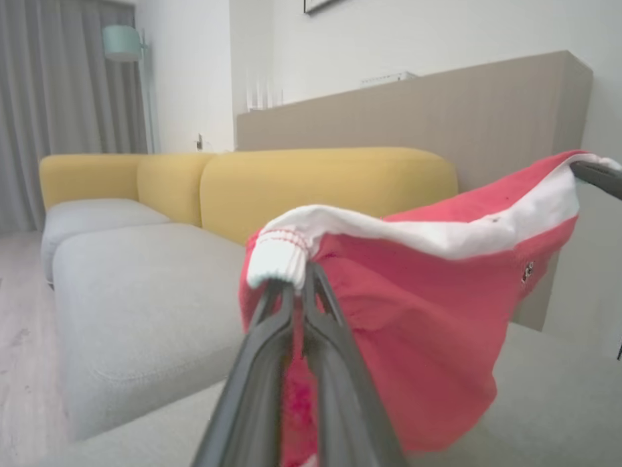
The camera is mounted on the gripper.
What distance separates the spot at pixel (173, 390) from the camera? Roughly is fine. Don't use digits.

forty-eight centimetres

How far is the spot at pixel (13, 181) from me, looking through this camera? Roughly is fine. Don't use digits.

two hundred fifty-eight centimetres

distance camera the spot at pixel (398, 202)
Roughly is fine. Don't use digits.

seventy-five centimetres

